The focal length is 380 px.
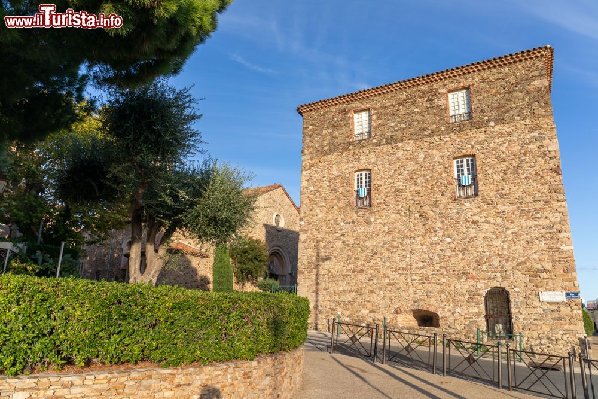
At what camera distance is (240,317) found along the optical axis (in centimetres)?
686

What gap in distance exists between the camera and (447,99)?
612 inches

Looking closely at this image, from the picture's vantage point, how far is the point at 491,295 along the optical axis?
13469mm

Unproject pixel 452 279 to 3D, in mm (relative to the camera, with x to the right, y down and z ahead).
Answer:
(5596, 2890, 13953)

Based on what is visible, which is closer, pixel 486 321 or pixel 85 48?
pixel 85 48

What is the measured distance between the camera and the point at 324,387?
8.11m

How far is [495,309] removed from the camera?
1330 cm

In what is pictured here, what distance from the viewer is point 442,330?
45.2ft

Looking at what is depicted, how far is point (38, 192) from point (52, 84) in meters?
10.4

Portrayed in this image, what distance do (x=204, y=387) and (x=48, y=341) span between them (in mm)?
2304

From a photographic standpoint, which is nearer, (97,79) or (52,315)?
(52,315)

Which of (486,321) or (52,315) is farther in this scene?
(486,321)

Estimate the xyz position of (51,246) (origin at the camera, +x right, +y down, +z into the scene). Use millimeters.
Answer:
(-9560, 1803, 14844)

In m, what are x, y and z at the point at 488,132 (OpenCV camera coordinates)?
(7.12, -2.52, 14.45)

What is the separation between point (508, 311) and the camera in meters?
13.0

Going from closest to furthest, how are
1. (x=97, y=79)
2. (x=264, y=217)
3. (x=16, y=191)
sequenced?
1. (x=97, y=79)
2. (x=16, y=191)
3. (x=264, y=217)

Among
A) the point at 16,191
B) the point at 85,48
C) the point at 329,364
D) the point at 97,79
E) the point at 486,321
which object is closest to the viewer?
the point at 85,48

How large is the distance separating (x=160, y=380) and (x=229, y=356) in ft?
4.08

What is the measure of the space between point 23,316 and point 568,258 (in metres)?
14.4

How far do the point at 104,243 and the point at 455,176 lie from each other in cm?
1805

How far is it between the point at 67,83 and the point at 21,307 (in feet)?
18.3

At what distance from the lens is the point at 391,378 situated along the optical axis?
8.94m

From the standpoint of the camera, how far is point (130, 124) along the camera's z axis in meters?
9.94
